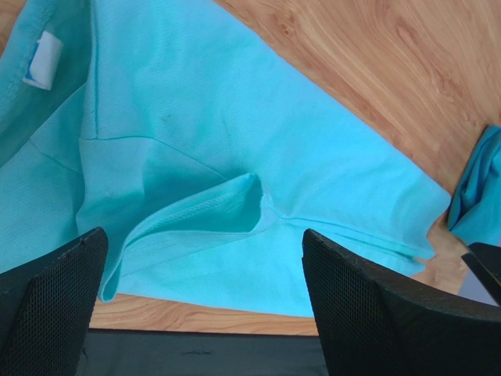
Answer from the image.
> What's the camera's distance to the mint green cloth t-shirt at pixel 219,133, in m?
Maybe 0.258 m.
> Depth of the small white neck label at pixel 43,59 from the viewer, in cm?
Roughly 18.4 cm.
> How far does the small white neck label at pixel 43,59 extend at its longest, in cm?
About 3.0 cm.
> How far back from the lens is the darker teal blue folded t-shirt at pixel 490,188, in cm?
Maybe 52.0 cm.
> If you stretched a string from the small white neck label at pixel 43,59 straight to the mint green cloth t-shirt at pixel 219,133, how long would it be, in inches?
That's roughly 5.0 in.
